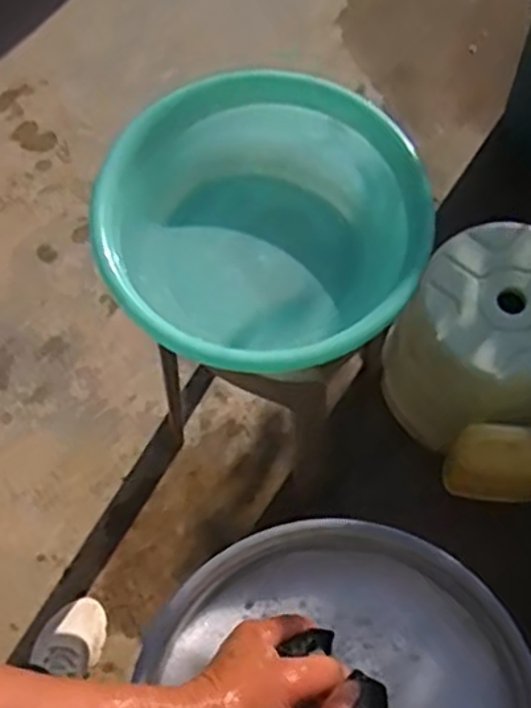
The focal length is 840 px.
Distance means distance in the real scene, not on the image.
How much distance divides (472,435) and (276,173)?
46.0 cm

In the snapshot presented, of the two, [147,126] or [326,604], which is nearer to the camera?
[326,604]

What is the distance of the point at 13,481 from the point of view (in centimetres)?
133.9

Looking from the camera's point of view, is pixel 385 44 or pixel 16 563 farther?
pixel 385 44

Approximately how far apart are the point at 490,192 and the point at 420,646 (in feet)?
3.06

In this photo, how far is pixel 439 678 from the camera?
74.9 cm

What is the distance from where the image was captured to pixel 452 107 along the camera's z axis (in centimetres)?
162.2

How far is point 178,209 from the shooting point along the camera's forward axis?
967 millimetres

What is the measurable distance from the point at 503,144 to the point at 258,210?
69.3cm

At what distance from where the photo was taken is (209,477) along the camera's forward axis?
4.369 ft

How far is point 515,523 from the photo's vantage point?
130.0cm

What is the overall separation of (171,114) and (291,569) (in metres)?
0.49

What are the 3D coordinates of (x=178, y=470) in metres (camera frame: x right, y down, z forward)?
(-0.139, 0.188, 1.341)

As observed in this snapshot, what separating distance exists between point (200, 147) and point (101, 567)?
2.187ft

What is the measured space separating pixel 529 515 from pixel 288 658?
93.1 cm

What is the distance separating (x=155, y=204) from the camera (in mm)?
954

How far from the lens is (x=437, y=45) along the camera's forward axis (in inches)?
66.26

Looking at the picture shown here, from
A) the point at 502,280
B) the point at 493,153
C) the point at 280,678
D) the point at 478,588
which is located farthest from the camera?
the point at 493,153

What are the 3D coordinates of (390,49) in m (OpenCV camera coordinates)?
(0.235, -0.568, 1.669)

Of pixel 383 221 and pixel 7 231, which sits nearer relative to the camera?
pixel 383 221

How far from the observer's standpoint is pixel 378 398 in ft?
4.53

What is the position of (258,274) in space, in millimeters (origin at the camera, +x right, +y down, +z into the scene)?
(-8, -87, 951)

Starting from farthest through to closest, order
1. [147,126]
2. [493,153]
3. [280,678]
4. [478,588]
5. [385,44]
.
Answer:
[385,44]
[493,153]
[147,126]
[478,588]
[280,678]
